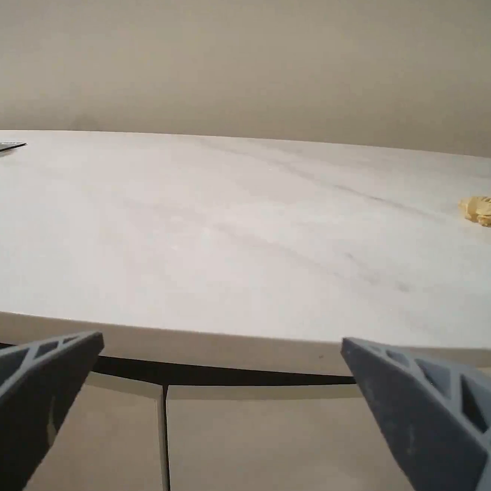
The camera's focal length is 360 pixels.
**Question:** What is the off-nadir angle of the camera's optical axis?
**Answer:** 67°.

